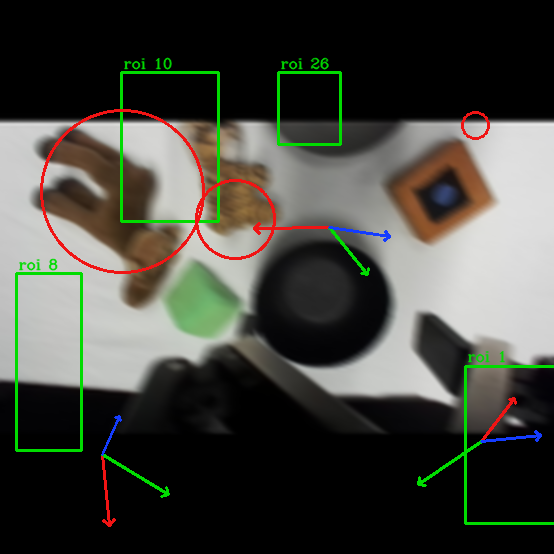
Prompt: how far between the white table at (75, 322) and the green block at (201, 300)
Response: 23.3 cm or so.

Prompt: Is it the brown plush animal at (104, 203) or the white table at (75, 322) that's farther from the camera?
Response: Looks like the white table.

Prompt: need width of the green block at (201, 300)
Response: Probably around 9.7 cm.

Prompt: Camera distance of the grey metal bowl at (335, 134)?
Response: It's 36.4 cm away.

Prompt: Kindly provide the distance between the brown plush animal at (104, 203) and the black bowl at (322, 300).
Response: About 31.4 cm apart.

